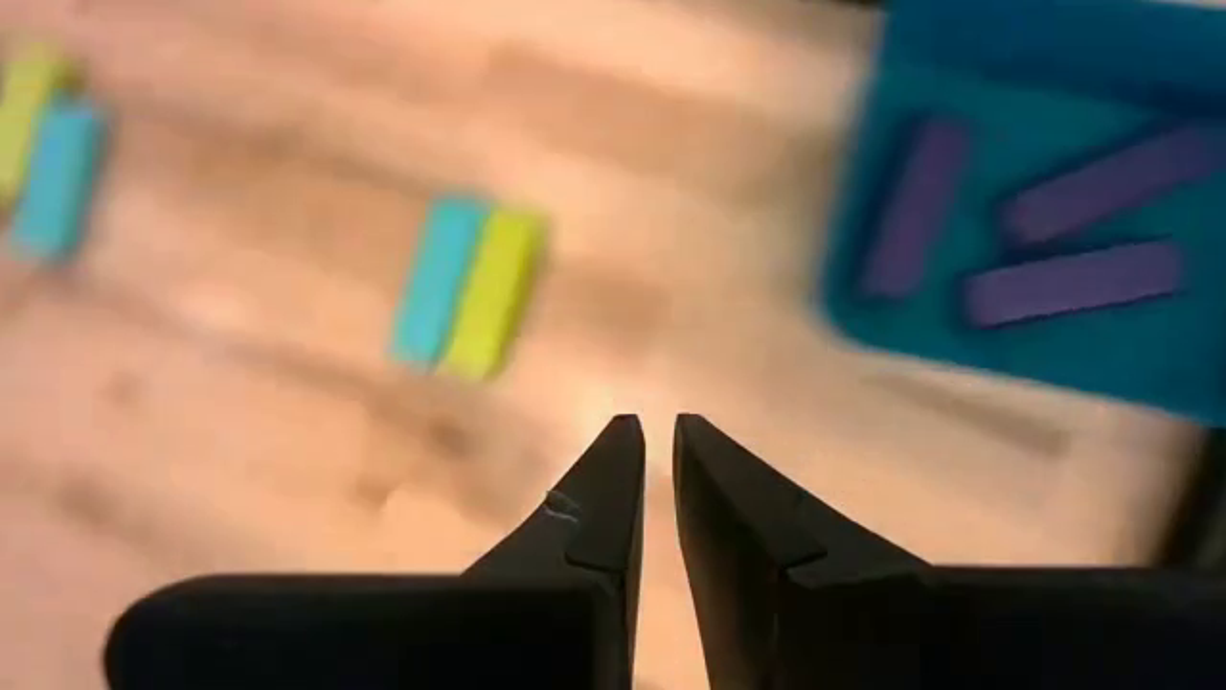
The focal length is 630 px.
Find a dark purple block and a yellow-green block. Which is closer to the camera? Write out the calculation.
Dark purple block: pixel (1177, 156), depth ≈ 23.6 cm
Yellow-green block: pixel (512, 232), depth ≈ 27.4 cm
Compare the depths: 23.6 < 27.4
Closer to the camera: dark purple block
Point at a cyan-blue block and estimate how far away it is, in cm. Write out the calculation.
Position in the image: (456, 217)
Endpoints: (410, 360), (462, 198)
Size in the image = sqrt((462 - 410)^2 + (360 - 198)^2) = 170 px
True size ≈ 7.7 cm
Distance from the camera = focal length * true size / size in the image = 630 * 7.7 / 170 = 28.5 cm
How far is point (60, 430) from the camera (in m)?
0.33
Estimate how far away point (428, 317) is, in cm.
28.1
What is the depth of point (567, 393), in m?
0.29
